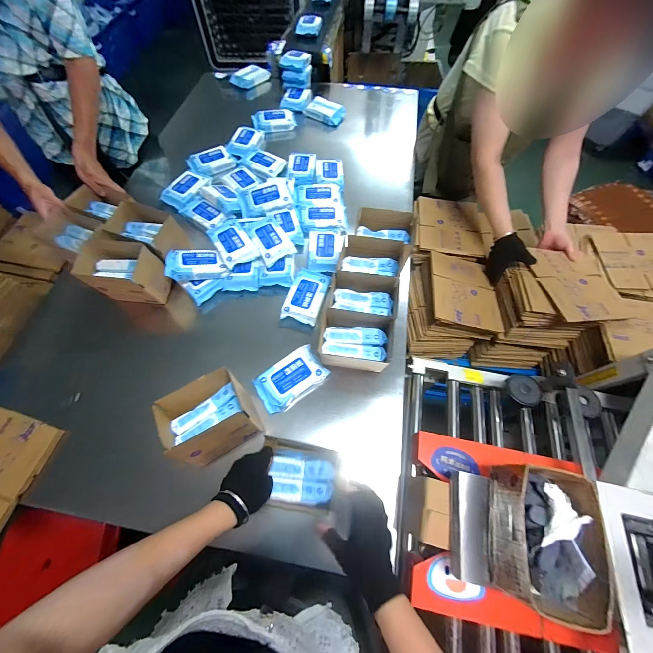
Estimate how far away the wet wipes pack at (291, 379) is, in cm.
71.4
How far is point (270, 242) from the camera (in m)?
0.85
